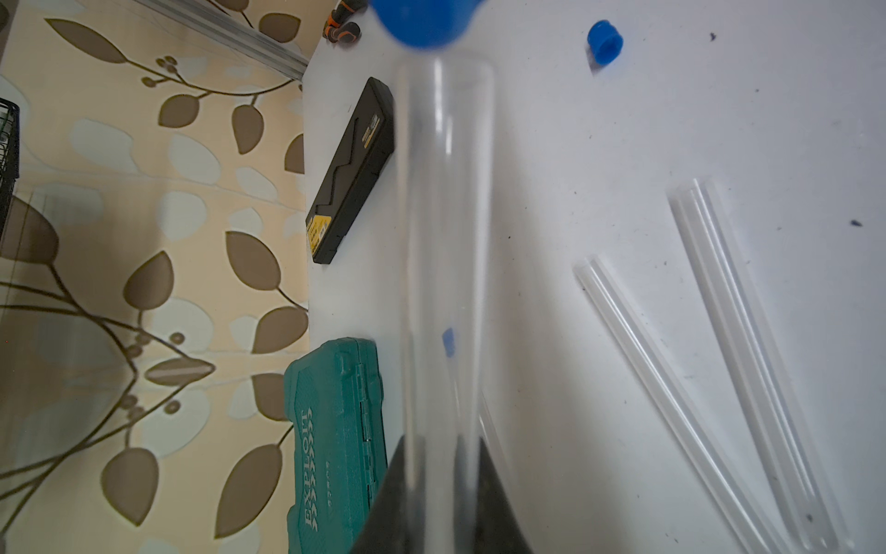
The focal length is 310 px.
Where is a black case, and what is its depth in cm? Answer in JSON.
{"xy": [364, 151], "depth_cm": 36.9}
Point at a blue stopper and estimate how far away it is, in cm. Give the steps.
Location: (604, 39)
Edges: (593, 25), (615, 58)
Size in pixels = √((615 - 593)² + (58 - 25)²) = 40 px
Real size ≈ 2.3 cm
Distance = focal length × real size / size in pixels = 310 × 2.3 / 40 = 17.8 cm
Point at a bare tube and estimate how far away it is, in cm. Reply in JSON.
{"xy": [435, 485], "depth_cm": 7.2}
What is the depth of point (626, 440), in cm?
16.9
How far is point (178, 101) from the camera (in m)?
0.530
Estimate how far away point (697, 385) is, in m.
0.149
